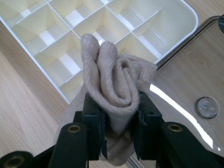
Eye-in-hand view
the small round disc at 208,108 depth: 10 inches
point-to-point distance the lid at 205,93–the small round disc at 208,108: 1 inch
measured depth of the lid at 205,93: 10 inches
